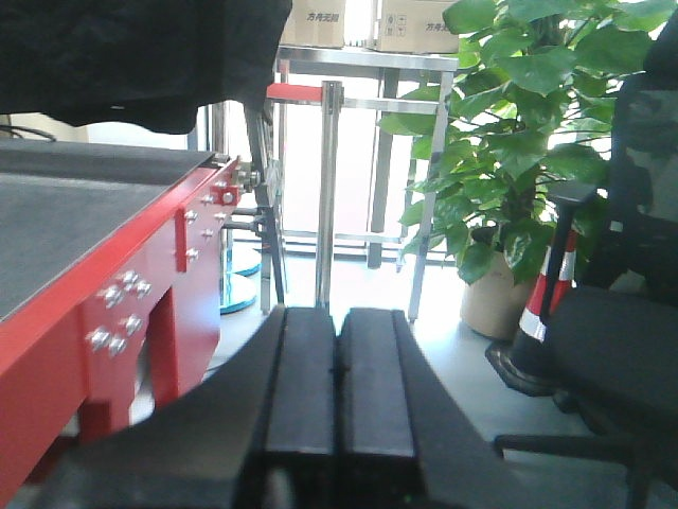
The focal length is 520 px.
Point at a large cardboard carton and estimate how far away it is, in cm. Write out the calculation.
Location: (413, 27)
Edge pixels: (378, 26), (445, 26)
Apparent size = 445 - 378 = 67 px
Real size: about 20.4 cm
Distance from the camera = focal length * real size / apparent size = 520 * 20.4 / 67 = 158.3 cm
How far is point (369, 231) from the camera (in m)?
2.357
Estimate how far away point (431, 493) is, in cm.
6.2
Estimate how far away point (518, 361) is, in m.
1.633
